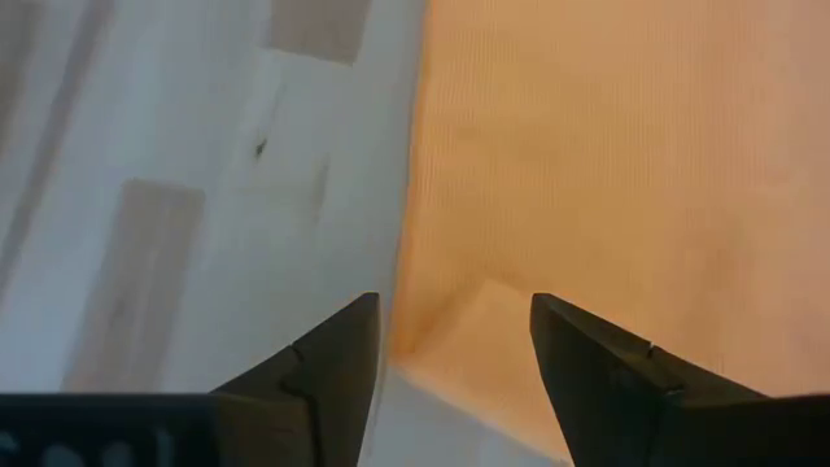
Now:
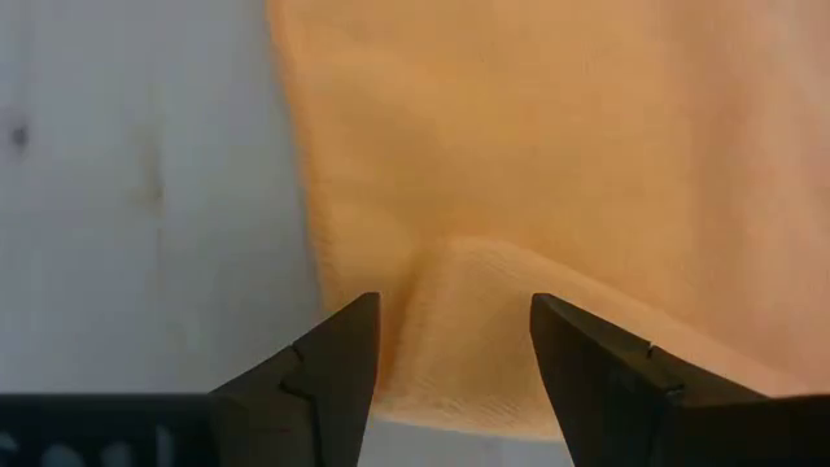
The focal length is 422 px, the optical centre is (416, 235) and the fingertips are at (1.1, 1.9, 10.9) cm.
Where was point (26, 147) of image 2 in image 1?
[260, 155]
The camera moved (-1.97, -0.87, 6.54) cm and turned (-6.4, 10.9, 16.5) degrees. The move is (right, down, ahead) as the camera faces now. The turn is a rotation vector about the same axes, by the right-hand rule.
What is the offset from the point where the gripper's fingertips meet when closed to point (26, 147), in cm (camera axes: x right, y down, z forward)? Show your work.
Same point in image 1: (260, 155)
Lens distortion: small
Without the rotation = (260, 155) rotated by (6.4, -10.9, -16.5) degrees = (130, 161)
Disparity in x = 130 − 26 = 104 px
Pixels from centre = 130 − 416 = -286 px
Depth = (focal length × move right − pixels from centre × move ahead) ÷ disparity = (422 × (-1.97) − (-286) × 6.54) ÷ 104 = (-831.34 − (-1870.44)) ÷ 104 = 1039.1 ÷ 104 = 10.0 cm
Right of the camera ≈ -9.4 cm
Down from the camera ≈ -2.1 cm
From the fingertips = (right, down, depth) − fingertips = (-9.4, -2.1, 10.0) − (1.1, 1.9, 10.9) = (-10.5, -4.0, -0.9) cm
Would the fingertips close on that exact spot? no
